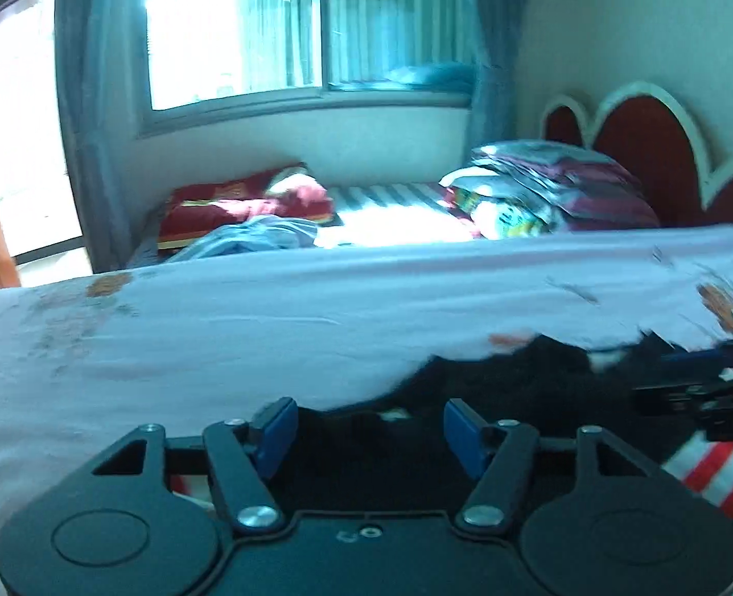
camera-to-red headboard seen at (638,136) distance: 45.2 in
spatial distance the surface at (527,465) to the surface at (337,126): 69.3 in
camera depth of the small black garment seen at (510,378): 10.2 in
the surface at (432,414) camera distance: 9.1 in
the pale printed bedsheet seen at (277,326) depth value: 12.5 in
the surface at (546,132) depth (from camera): 68.0 in
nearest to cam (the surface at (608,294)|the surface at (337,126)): the surface at (608,294)
